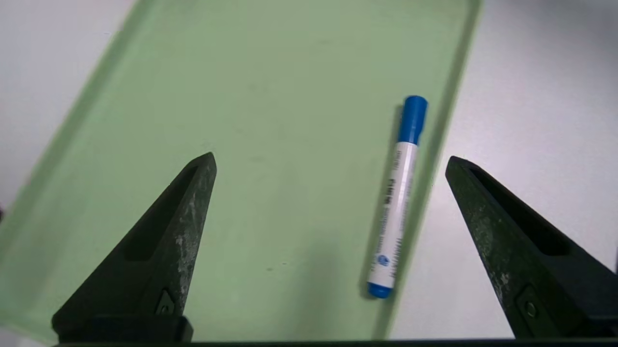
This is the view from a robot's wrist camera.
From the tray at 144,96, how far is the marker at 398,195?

approx 21.1 cm

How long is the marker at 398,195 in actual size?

That's around 14.4 cm.

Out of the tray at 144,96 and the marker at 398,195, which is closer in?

The marker is closer.

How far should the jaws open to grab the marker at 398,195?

Looks like 1.6 cm.

